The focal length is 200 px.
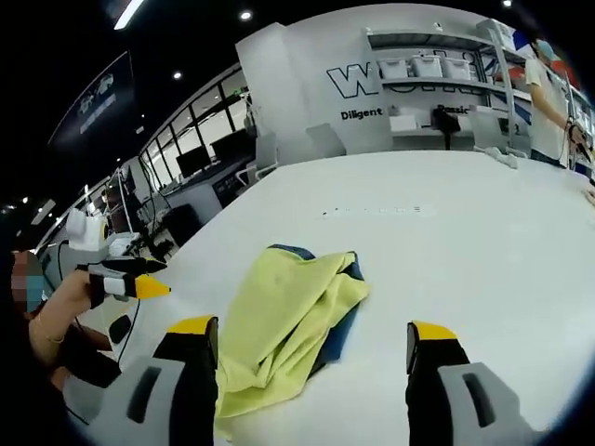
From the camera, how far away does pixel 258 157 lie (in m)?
2.095

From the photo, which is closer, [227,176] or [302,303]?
[302,303]

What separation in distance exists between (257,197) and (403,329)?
69.4 cm

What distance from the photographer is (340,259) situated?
0.278 meters

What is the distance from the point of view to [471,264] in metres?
0.235

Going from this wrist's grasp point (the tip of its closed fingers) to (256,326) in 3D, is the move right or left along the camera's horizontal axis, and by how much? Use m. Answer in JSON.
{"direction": "left", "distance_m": 0.084}

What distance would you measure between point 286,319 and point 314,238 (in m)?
0.227

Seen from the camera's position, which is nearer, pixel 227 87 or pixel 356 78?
pixel 356 78

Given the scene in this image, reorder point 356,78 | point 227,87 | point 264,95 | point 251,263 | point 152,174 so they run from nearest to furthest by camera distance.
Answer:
1. point 251,263
2. point 356,78
3. point 264,95
4. point 227,87
5. point 152,174

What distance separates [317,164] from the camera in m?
0.937

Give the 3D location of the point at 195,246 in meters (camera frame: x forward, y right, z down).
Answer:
(0.553, -0.362, 0.043)

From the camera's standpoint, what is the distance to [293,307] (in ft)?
0.757

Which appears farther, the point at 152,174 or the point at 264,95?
the point at 152,174

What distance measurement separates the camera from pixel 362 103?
2015mm

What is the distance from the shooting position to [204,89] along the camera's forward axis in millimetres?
2608

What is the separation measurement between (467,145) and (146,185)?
7.388 m

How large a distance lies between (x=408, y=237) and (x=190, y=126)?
4817mm

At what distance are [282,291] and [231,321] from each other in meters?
0.096

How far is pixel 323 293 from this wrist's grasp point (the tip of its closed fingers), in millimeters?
119

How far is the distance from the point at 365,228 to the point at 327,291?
200mm

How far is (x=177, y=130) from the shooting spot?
349.0cm

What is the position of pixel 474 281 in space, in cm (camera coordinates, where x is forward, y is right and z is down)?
(21.0, 24.9, 7.2)

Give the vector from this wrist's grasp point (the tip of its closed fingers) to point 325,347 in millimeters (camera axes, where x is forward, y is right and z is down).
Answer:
(79, 9, 83)

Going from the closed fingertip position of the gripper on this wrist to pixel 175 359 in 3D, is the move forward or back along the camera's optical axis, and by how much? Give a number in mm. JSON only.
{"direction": "back", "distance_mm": 71}

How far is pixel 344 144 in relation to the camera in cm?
240.1

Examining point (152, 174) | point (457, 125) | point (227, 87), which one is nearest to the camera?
point (457, 125)

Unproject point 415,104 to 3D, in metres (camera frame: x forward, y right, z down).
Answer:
(1.759, 1.299, -1.580)
